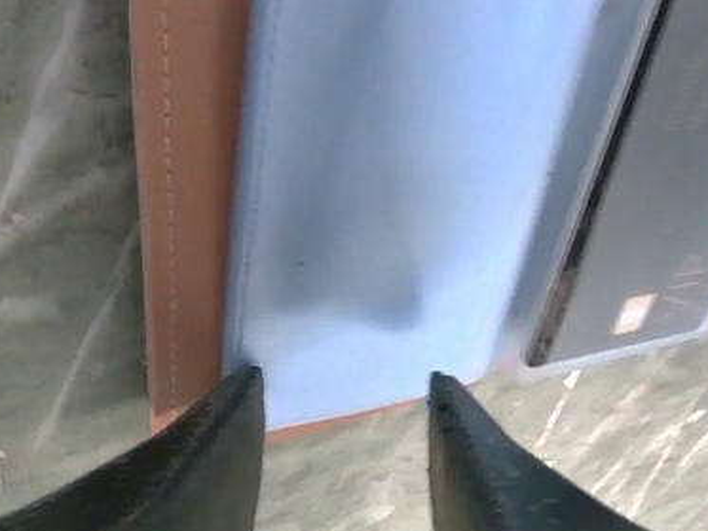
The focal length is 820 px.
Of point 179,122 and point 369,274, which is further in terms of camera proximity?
point 369,274

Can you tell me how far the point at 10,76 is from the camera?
10.4cm

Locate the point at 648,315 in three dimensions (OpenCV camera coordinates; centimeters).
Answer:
(6.8, 1.2, 18.7)

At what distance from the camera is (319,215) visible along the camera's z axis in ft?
0.422

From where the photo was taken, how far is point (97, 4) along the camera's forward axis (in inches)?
4.11

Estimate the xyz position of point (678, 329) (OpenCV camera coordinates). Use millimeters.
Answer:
(79, 16, 196)

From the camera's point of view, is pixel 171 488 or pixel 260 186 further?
pixel 260 186

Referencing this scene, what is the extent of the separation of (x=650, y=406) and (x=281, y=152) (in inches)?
7.50

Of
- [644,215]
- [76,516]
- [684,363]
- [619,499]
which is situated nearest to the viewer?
[76,516]

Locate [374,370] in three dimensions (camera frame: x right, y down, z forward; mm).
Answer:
(4, 21, 160)

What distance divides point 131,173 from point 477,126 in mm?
54

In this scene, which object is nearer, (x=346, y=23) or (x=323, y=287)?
(x=346, y=23)

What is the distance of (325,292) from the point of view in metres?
0.140

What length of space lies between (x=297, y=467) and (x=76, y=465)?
0.052 meters

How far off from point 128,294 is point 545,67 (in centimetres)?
7.7

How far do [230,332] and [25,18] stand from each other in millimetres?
59

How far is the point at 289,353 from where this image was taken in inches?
5.75

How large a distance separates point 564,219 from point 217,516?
0.083 m

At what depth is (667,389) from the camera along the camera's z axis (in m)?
0.262

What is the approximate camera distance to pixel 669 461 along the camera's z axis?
0.302 m

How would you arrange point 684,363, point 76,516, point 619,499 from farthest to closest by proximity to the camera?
point 619,499 > point 684,363 > point 76,516

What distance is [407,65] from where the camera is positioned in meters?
0.120

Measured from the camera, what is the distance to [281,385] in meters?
0.151
